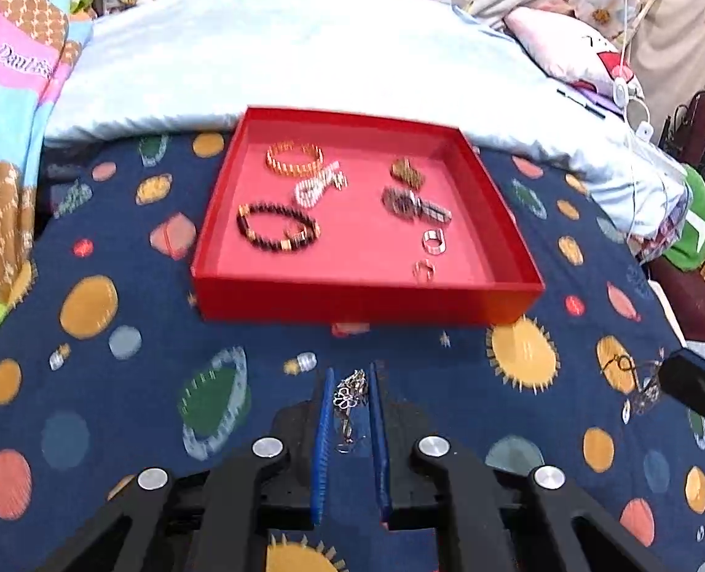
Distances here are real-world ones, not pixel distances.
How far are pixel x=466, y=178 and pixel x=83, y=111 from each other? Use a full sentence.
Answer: Measured point to point, pixel x=466, y=178 and pixel x=83, y=111 are 46 centimetres apart.
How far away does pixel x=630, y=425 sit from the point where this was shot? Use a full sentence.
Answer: From the lens, pixel x=630, y=425 is about 24 centimetres away.
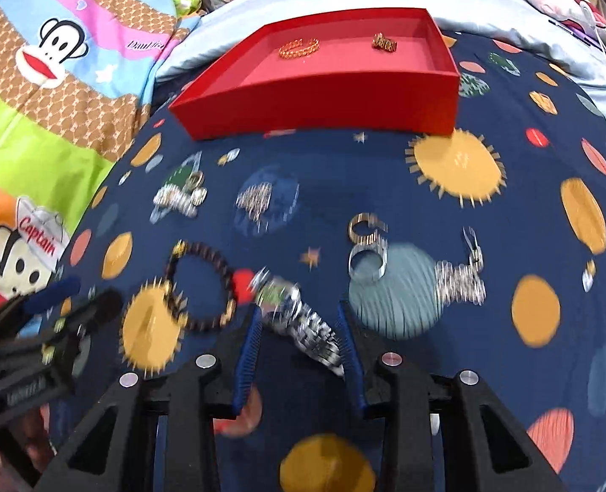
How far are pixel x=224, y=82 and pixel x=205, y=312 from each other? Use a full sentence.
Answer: Measured point to point, pixel x=224, y=82 and pixel x=205, y=312 are 26 centimetres apart.
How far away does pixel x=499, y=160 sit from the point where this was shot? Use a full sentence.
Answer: From the lens, pixel x=499, y=160 is about 13 centimetres away.
